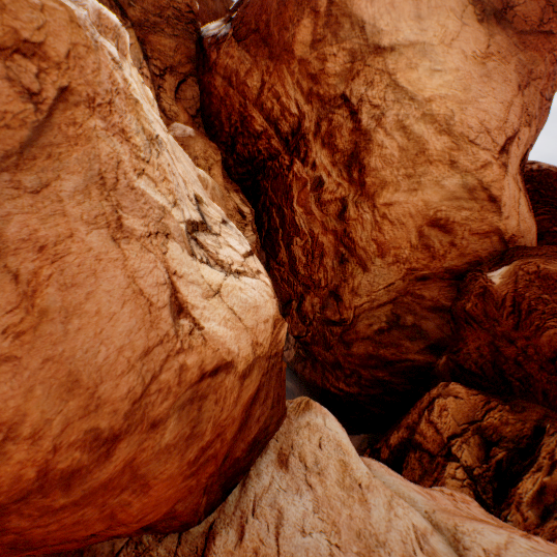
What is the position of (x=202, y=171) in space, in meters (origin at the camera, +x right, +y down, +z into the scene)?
(-3.07, -4.38, 13.35)

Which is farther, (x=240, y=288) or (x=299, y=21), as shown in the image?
(x=299, y=21)

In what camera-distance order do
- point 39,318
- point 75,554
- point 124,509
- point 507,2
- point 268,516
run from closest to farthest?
point 39,318, point 124,509, point 268,516, point 75,554, point 507,2

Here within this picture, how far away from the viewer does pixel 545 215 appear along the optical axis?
83.1 ft

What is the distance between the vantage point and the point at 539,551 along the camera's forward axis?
214 inches

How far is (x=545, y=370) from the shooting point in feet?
40.7

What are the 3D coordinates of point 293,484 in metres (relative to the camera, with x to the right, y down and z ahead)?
(0.33, 4.19, 7.05)

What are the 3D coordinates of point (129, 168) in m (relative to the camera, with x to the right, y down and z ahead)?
(-2.36, -1.77, 5.30)

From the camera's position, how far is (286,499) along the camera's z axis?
22.4 ft

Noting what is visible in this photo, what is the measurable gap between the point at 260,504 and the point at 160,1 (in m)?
23.4

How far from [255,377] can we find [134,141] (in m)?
4.90

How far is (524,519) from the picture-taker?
28.6ft

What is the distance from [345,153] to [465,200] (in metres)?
5.58

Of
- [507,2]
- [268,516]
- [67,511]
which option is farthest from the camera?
[507,2]

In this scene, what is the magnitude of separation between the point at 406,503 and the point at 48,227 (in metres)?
7.63

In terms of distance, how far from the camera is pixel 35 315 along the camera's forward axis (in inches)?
158

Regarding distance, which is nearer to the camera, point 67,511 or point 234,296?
point 67,511

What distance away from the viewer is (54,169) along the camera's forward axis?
174 inches

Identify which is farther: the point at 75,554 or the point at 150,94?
the point at 75,554

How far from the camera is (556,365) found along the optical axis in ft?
39.7

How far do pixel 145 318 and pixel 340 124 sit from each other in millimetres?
13099

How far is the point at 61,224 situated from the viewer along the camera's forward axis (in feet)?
14.2

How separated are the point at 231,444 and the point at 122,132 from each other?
6183 millimetres
